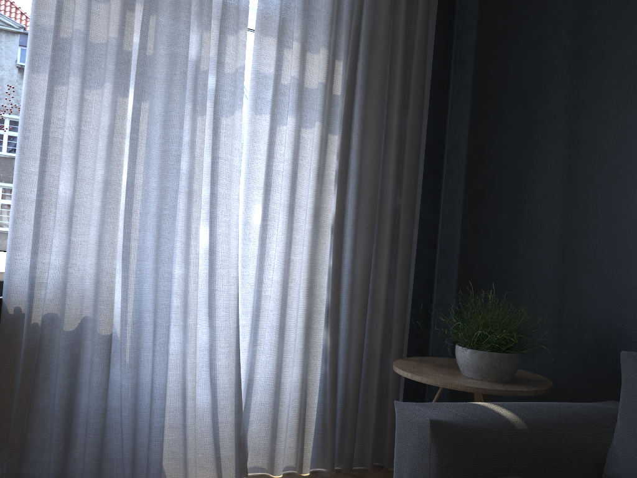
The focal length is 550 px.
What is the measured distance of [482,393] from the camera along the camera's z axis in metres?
1.84

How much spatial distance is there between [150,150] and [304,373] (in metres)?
1.20

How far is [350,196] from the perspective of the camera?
8.61ft

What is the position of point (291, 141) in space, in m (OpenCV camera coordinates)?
(-0.12, -0.49, 2.55)

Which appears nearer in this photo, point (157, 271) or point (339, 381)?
point (157, 271)

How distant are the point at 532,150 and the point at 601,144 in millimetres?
359

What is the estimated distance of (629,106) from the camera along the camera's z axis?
202cm

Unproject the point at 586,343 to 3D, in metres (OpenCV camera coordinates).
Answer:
(1.02, 0.37, 2.10)

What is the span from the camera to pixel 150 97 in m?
2.27

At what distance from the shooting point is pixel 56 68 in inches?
83.7

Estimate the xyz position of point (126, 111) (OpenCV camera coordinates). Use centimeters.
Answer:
(-78, -55, 223)

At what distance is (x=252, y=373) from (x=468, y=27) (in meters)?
2.13

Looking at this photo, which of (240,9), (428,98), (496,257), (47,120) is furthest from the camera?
(428,98)

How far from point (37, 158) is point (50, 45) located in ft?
1.46

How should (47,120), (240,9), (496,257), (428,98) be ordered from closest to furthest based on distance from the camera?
(47,120)
(240,9)
(496,257)
(428,98)

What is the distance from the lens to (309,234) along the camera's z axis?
259cm

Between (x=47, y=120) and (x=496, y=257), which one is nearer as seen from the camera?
(x=47, y=120)

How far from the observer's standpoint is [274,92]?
2.47 m

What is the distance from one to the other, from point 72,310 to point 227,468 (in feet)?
3.02

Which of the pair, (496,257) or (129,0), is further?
(496,257)

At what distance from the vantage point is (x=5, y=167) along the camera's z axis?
8.03 feet

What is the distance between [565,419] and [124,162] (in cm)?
187

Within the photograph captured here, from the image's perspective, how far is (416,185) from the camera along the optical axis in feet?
9.08
